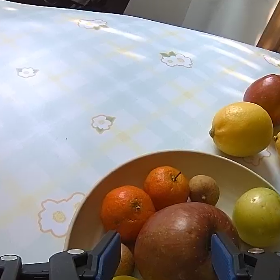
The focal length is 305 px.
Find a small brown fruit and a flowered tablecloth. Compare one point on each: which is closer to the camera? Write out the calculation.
Small brown fruit: at (204, 190), depth: about 23.9 cm
Flowered tablecloth: at (27, 119), depth: about 26.8 cm
Compare the depths: 23.9 < 26.8
Closer to the camera: small brown fruit
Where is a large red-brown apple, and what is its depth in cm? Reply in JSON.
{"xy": [179, 249], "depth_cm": 14.6}
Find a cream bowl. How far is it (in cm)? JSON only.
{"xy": [248, 175], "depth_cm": 26.3}
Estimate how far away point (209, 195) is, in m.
0.239
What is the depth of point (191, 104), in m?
0.342
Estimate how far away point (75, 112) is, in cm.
28.9
